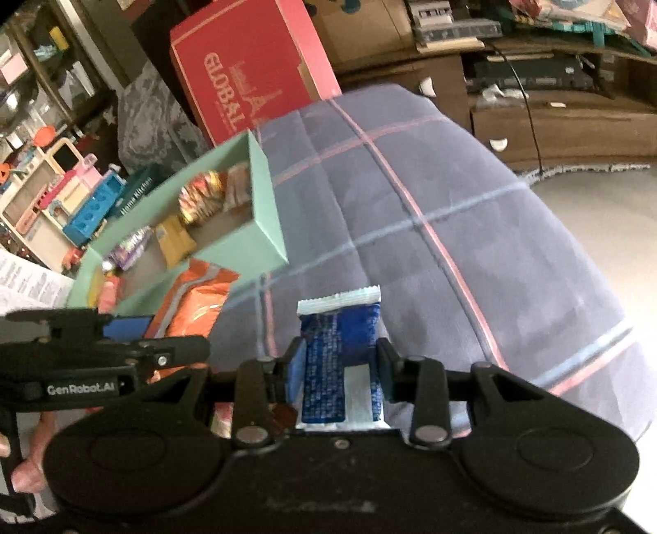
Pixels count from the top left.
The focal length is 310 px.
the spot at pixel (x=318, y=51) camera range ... 51.9 cm
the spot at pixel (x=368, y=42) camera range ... 56.0 cm
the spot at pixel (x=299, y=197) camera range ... 33.9 cm
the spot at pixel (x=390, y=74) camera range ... 58.2 cm
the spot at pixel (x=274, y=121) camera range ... 53.0 cm
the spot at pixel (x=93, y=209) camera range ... 78.4 cm
